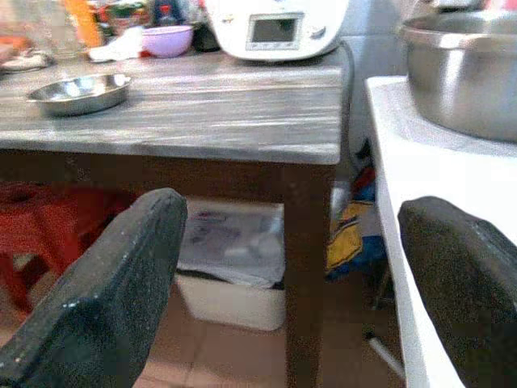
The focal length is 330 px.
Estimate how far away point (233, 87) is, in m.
0.560
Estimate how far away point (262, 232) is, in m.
0.912
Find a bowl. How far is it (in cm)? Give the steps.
Pixel: (166, 42)
Opposite edges: (143, 41), (191, 41)
Span in the image = 191 - 143 = 48 px
Physical span ≈ 11.9 cm
Depth = focal length × physical span / span in the image = 330 × 11.9 / 48 = 81.8 cm
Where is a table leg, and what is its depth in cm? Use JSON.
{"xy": [308, 183], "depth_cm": 37.5}
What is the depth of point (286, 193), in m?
0.392
